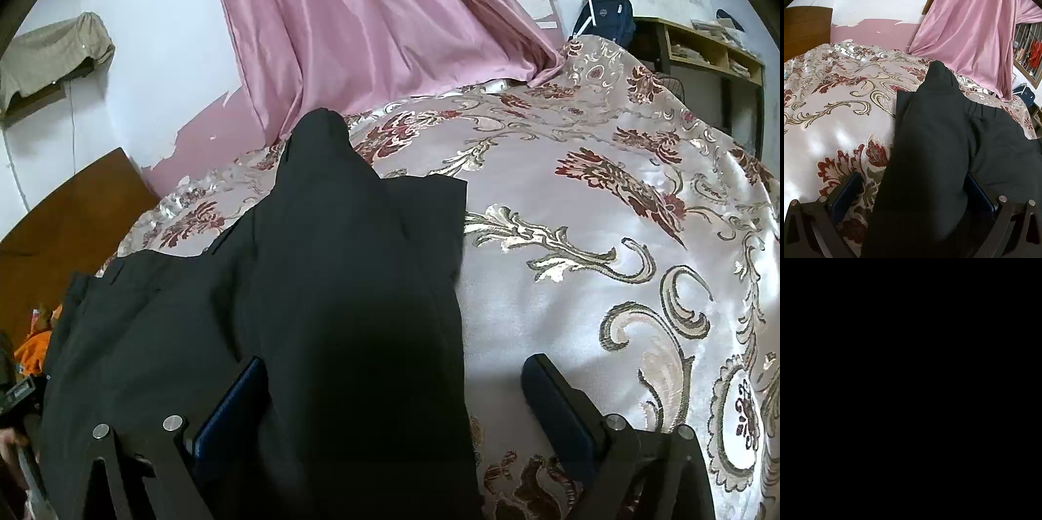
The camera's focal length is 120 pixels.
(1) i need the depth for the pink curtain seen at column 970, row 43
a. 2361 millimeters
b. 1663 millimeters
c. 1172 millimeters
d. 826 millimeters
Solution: d
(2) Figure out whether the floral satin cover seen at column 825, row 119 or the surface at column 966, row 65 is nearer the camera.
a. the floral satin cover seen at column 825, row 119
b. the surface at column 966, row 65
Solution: a
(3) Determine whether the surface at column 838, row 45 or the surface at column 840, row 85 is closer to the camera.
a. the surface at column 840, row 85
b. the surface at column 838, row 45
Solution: a
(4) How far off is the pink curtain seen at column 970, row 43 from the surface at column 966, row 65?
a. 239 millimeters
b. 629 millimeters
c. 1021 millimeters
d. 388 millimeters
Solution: a
